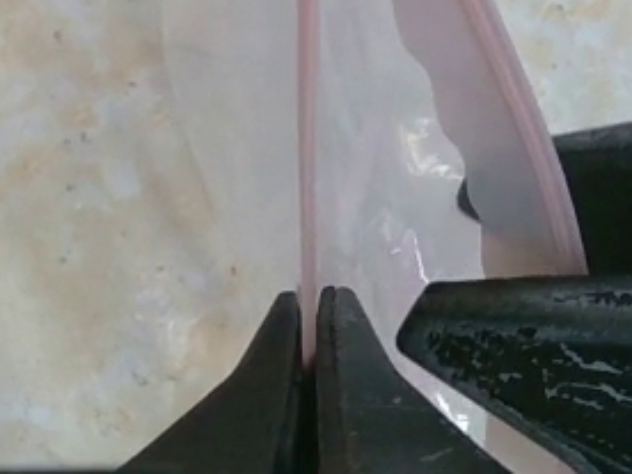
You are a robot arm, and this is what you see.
### Guess how far the point at (500, 420) is from the lens. [millimetres] Roughly is fine.
That's 133 mm.

### Out of the point at (516, 291) and the point at (188, 161), which one is the farther away?
The point at (188, 161) is the more distant one.

### How far is the point at (514, 424) from where the picture was taken in millimetres? Roughly is fine.
132 mm or so.

### Camera-wise, the point at (516, 246) or the point at (1, 456), which is closer?
That would be the point at (516, 246).

### Where along the depth axis is the point at (122, 278), counting from the camera in millimetres? Roughly is fine.
Maybe 353 mm.

### Estimate the distance that separates the point at (514, 424) and the point at (1, 456). [millimetres] Roughly is fine.
Roughly 235 mm in a straight line.

### Could you tell me how far apart the point at (516, 291) and the point at (122, 278) really are in millimetres? Roughly is fine.
250 mm or so.

